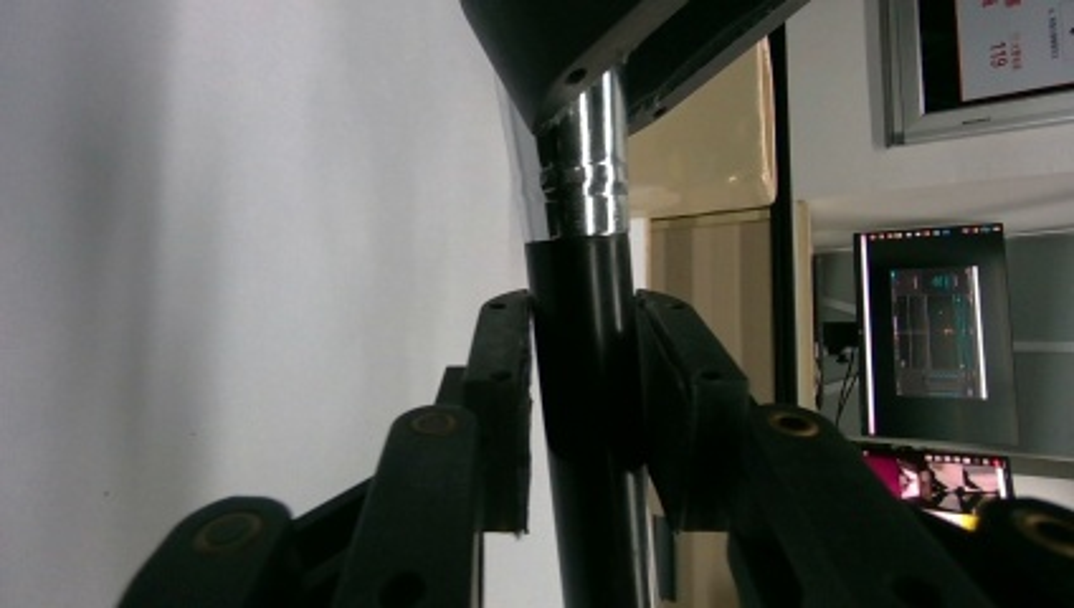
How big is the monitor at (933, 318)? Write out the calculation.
Physical size ≈ 59.8 cm
Edges: (929, 229), (940, 439)
Apparent size = √((940 - 929)² + (439 - 229)²) = 210 px
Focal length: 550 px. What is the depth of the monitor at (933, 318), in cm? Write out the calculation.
Distance = focal length × physical size / apparent size = 550 × 59.8 / 210 = 156.6 cm
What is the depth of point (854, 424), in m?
1.730
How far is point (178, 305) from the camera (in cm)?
12.7
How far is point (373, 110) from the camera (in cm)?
18.6
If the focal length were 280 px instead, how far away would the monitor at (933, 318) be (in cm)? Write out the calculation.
Distance = focal length × physical size / apparent size = 280 × 59.8 / 210 = 79.7 cm
